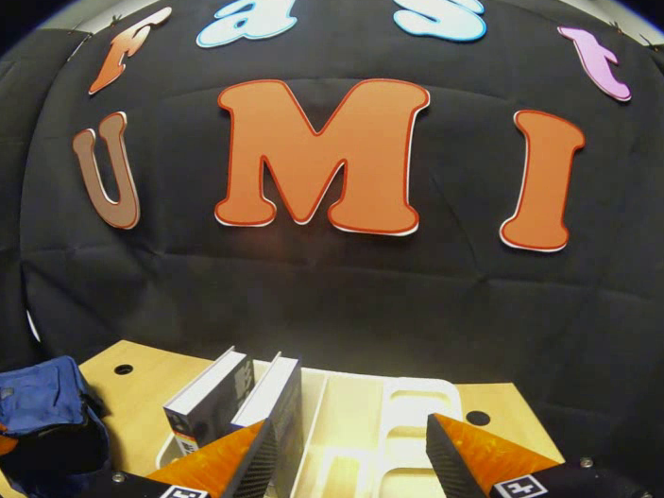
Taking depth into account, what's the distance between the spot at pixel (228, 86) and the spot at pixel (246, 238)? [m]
0.343

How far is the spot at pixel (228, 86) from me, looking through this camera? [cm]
47.6

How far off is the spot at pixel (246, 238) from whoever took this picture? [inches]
22.0

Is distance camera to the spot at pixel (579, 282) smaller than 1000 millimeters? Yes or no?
yes

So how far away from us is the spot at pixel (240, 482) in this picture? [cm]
7.5

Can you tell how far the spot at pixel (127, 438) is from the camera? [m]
0.361

